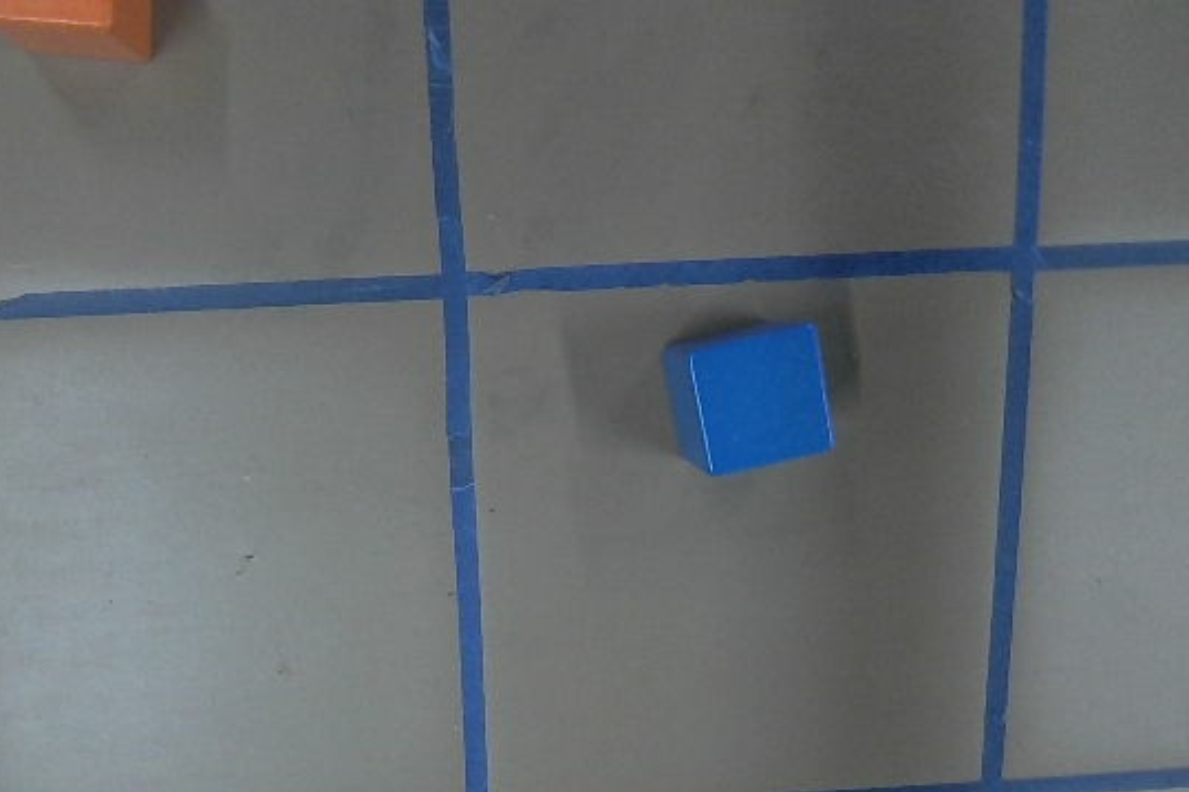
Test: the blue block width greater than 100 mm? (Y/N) N
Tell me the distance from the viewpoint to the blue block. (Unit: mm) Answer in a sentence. The blue block sits about 384 mm away.
